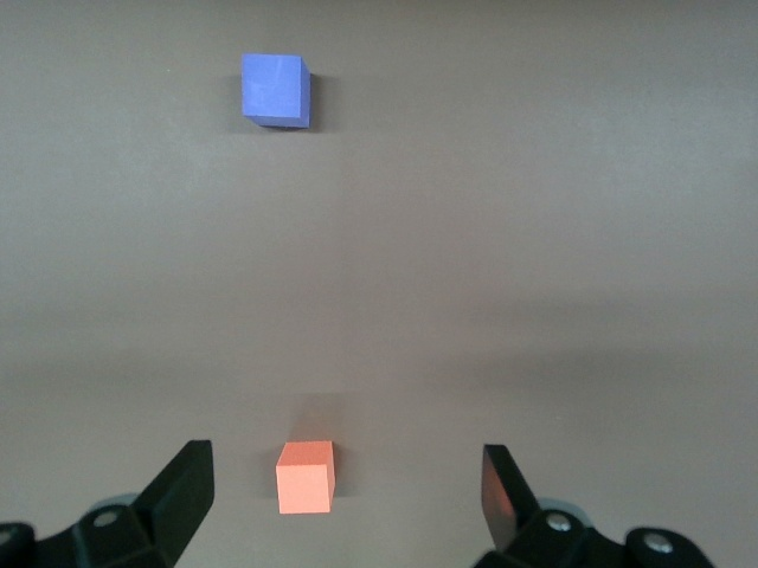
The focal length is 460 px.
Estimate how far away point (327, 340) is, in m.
0.569
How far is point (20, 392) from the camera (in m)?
0.579
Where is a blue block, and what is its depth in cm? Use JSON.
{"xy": [275, 79], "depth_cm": 46.1}
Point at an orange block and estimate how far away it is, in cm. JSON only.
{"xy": [306, 462], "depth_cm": 54.8}
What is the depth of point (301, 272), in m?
0.553
